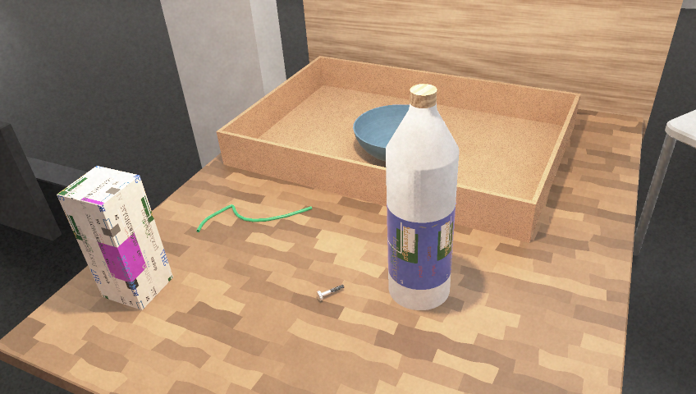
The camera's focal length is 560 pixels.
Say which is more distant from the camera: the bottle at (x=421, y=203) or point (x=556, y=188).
point (x=556, y=188)
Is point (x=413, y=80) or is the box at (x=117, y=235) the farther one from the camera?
point (x=413, y=80)
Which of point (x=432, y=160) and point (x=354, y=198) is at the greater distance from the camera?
point (x=354, y=198)
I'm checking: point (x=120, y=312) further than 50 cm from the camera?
yes
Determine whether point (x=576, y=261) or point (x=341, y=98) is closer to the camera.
point (x=576, y=261)
